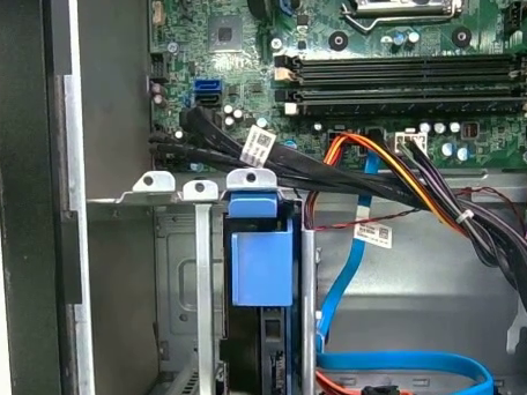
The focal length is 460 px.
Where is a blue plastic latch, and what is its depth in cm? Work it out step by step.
Pixel: (261, 253)
Endpoints: (262, 232), (262, 306)
Size in the image = 306 − 232 = 74 px
True size ≈ 2.6 cm
Depth = focal length × true size / size in the image = 460 × 2.6 / 74 = 16.2 cm
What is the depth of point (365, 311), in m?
0.319
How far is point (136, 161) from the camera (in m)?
0.266
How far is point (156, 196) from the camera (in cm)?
16.7
